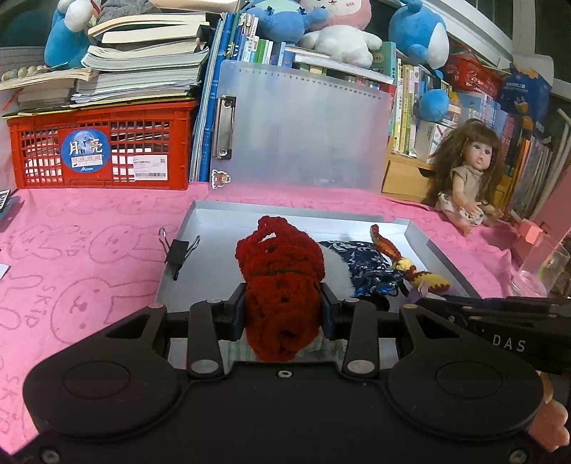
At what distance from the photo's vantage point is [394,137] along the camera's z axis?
555 millimetres

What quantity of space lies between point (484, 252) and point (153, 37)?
0.659 m

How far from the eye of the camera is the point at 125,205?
1.104 ft

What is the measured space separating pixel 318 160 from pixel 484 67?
591 mm

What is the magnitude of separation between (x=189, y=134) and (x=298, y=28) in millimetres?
281

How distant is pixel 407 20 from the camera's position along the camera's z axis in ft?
1.383

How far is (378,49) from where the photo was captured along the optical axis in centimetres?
45.2

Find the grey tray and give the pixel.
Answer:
[228,218]

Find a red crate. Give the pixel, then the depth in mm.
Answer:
(104, 143), 348 mm

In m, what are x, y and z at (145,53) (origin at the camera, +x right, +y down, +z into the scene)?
(-0.204, -0.253, 0.293)

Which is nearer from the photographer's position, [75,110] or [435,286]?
[435,286]

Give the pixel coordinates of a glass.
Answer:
[539, 268]

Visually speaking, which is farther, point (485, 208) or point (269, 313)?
point (485, 208)

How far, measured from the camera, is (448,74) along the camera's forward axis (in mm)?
536

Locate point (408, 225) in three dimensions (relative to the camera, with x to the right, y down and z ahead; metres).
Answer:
(0.183, 0.000, 0.362)

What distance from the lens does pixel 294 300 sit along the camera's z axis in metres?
0.116

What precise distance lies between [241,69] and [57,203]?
35.8 cm

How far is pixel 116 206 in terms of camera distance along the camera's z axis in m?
0.329

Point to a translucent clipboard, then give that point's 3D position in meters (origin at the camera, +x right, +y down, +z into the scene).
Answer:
[303,132], at (0.034, -0.157, 0.434)

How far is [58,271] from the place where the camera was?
0.196m

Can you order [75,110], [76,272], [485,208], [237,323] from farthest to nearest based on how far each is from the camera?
[485,208], [75,110], [76,272], [237,323]

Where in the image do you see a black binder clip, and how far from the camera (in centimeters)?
[177,252], 21.5 centimeters
